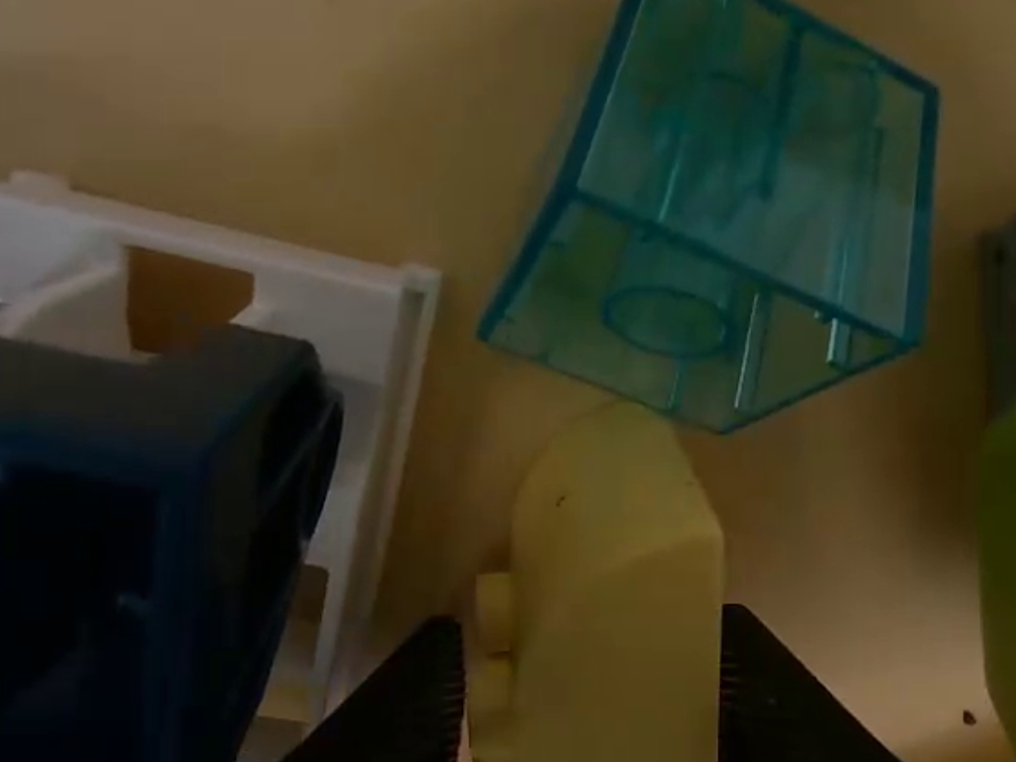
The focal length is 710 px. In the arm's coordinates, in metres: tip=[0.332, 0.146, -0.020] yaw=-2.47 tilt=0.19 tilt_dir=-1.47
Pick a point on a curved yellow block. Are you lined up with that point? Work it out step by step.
Curved yellow block: pixel (617, 602)
Spot straight below the gripper: (590, 650)
Error right in the picture ≈ 0.000 m
Error up in the picture ≈ 0.023 m
Picture right, in the arm's axes = (cos(yaw), sin(yaw)) = (cos(-2.47), sin(-2.47)) = (-0.783, -0.622)
Picture up, in the arm's axes = (-sin(yaw), cos(yaw)) = (0.622, -0.783)
Move = error right · picture right + error up · picture up = 0.000 · (-0.783, -0.622) + 0.023 · (0.622, -0.783) = (0.014, -0.018) m
Goal = tip + move = (0.332, 0.146) + (0.014, -0.018) = (0.346, 0.128) m
Length of the move = √(0.014² + (-0.018)²) = 0.023 m
Lined up (within 0.02 m)? 0.023 ≥ 0.02, so no
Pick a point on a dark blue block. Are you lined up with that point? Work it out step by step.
Dark blue block: pixel (97, 550)
Spot straight below the gripper: (590, 650)
Error right in the picture ≈ -0.033 m
Error up in the picture ≈ 0.040 m
Picture right, in the arm's axes = (cos(yaw), sin(yaw)) = (cos(-2.47), sin(-2.47)) = (-0.783, -0.622)
Picture up, in the arm's axes = (-sin(yaw), cos(yaw)) = (0.622, -0.783)
Move = error right · picture right + error up · picture up = -0.033 · (-0.783, -0.622) + 0.040 · (0.622, -0.783) = (0.051, -0.011) m
Goal = tip + move = (0.332, 0.146) + (0.051, -0.011) = (0.383, 0.135) m
Length of the move = √(0.051² + (-0.011)²) = 0.052 m
Lined up (within 0.02 m)? 0.052 ≥ 0.02, so no
